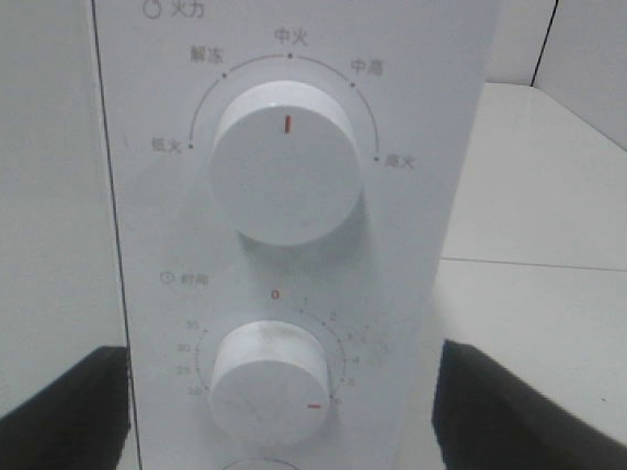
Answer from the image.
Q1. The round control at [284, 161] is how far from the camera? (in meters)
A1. Roughly 0.132 m.

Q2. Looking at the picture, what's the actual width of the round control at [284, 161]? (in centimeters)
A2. Around 3.6 cm, I'd say.

